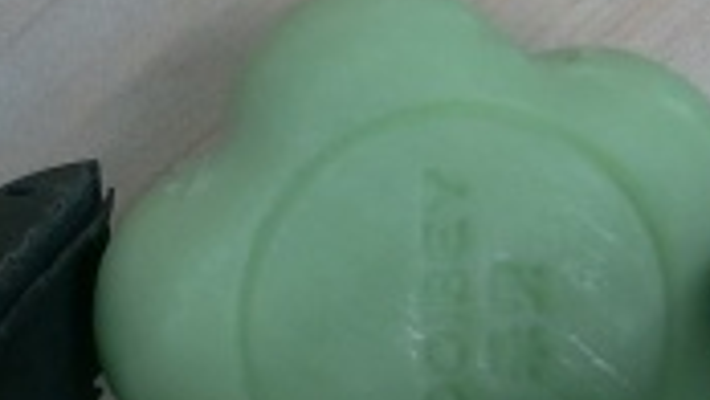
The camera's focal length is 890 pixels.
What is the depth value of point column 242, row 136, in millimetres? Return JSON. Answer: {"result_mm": 73}
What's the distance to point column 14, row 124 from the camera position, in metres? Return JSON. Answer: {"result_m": 0.11}
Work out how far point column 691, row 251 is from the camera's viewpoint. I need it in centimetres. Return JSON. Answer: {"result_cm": 8}
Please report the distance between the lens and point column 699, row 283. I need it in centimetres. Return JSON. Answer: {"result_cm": 8}
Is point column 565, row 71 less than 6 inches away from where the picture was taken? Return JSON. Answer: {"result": true}
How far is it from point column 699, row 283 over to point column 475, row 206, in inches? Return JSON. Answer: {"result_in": 1}
